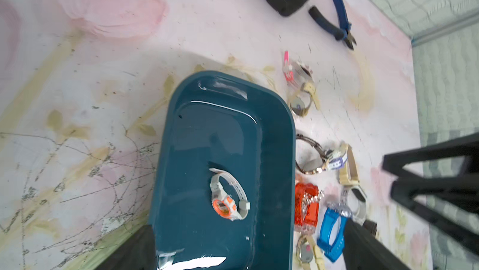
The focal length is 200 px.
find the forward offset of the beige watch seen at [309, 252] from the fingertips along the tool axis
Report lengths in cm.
About 13.6 centimetres
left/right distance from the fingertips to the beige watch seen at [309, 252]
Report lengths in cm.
Right 9.4 centimetres
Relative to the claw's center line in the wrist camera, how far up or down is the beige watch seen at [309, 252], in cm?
Down 22.9 centimetres
